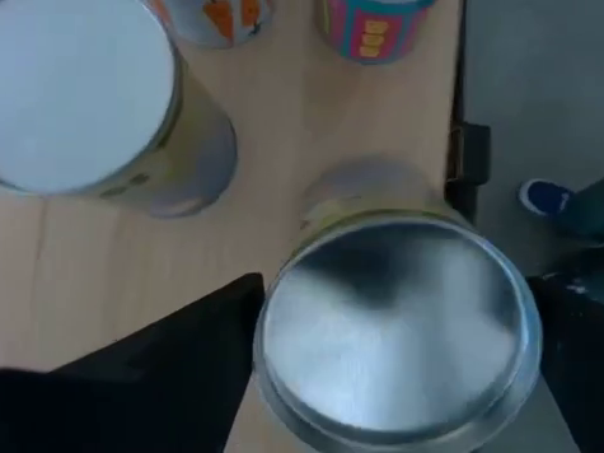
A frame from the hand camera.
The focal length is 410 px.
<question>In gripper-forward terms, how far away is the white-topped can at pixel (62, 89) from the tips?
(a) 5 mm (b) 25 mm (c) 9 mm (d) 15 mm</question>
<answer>(b)</answer>
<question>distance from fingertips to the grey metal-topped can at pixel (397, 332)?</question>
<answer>14 mm.</answer>
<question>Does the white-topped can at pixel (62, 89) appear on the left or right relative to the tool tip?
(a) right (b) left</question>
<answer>(b)</answer>
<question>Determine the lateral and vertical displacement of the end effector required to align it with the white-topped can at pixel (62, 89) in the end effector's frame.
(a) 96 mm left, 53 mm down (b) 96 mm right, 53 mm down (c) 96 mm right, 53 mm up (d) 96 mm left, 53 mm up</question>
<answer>(d)</answer>
